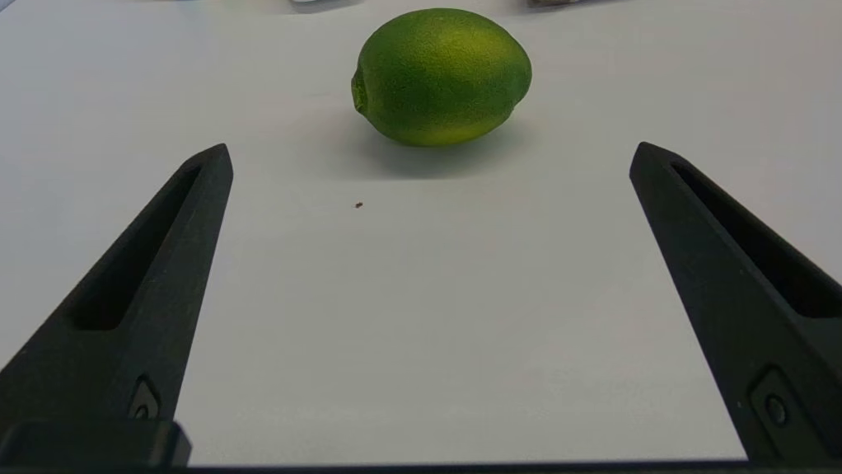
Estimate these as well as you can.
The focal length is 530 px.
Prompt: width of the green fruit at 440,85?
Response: Maybe 0.085 m.

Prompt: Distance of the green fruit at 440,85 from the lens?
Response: Approximately 0.239 m.

